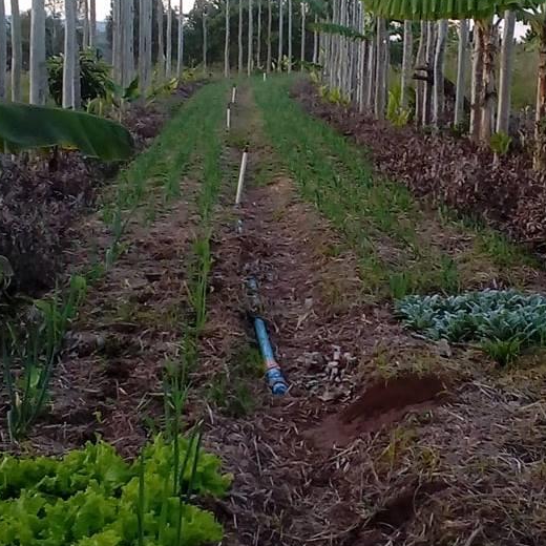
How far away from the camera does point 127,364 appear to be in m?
5.05

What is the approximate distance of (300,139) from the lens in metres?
15.3

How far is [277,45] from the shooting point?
5845 centimetres

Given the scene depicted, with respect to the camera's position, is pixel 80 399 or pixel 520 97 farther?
pixel 520 97

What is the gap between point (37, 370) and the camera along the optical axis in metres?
4.44

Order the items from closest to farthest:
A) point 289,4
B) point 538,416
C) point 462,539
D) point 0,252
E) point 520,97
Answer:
point 462,539 → point 538,416 → point 0,252 → point 520,97 → point 289,4

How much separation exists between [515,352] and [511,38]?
653cm

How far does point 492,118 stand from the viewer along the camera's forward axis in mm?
13078

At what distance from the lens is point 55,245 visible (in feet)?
22.8

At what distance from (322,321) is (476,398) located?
6.12ft

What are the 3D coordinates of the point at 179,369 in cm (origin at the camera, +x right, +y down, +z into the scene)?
(-53, 54, 489)

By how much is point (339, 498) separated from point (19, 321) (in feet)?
8.05

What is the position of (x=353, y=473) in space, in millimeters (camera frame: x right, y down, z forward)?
(383, 953, 4077)

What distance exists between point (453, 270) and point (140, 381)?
2628 mm

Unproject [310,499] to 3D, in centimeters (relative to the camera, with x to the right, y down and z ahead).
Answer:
(17, 105, 400)

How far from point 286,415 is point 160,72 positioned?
40.8 m

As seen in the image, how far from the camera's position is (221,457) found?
397 cm

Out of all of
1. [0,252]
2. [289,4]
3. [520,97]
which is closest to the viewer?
[0,252]

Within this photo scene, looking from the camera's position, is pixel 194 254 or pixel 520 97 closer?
pixel 194 254

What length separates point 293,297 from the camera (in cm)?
681

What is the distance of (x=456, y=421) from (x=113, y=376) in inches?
77.3

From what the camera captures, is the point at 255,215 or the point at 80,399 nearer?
the point at 80,399

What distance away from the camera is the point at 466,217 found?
8.24 meters
